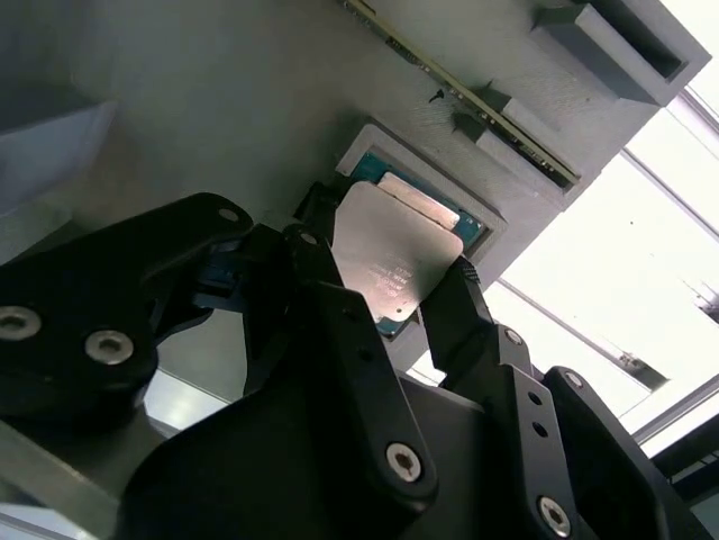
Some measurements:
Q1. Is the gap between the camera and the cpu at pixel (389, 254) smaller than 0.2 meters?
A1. Yep.

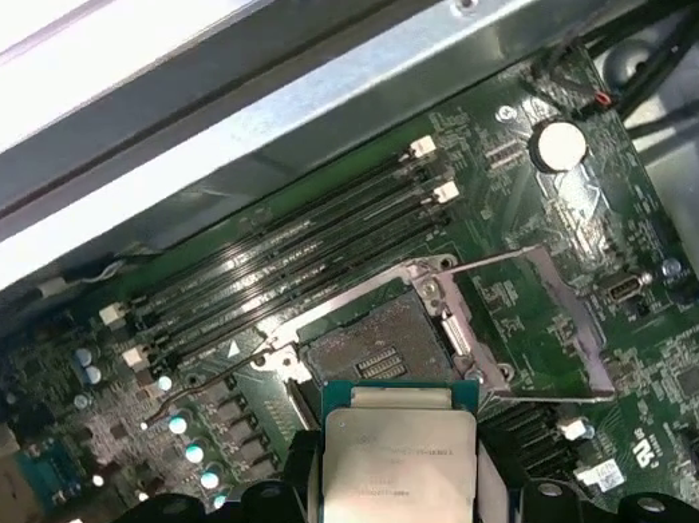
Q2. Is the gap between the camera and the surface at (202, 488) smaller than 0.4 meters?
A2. Yep.

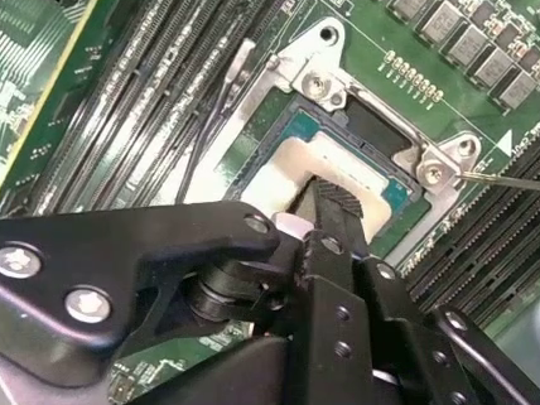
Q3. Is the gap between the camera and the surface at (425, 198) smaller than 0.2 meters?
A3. Yep.

